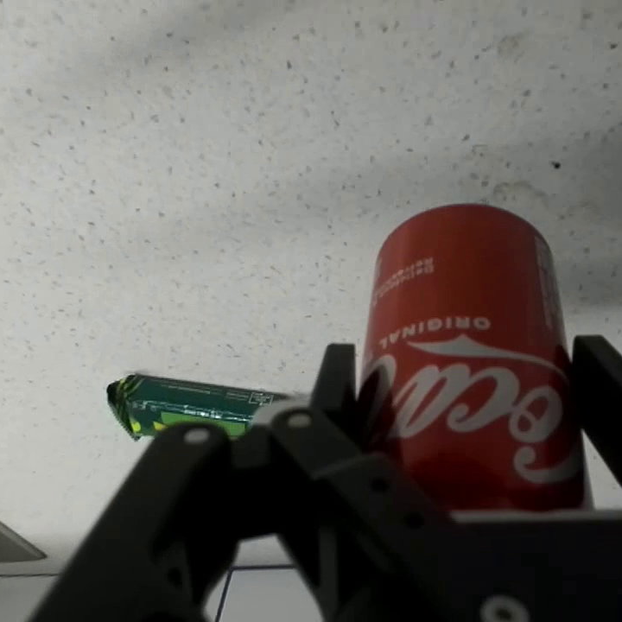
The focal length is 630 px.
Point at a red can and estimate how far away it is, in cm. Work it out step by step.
Location: (466, 348)
Endpoints: (364, 375), (566, 349)
Span in the image = √((566 - 364)² + (375 - 349)²) = 204 px
True span ≈ 5.0 cm
Distance = focal length · true span / span in the image = 630 · 5.0 / 204 = 15.4 cm
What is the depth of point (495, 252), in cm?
16.6
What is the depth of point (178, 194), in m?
0.292
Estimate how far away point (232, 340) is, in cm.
36.0
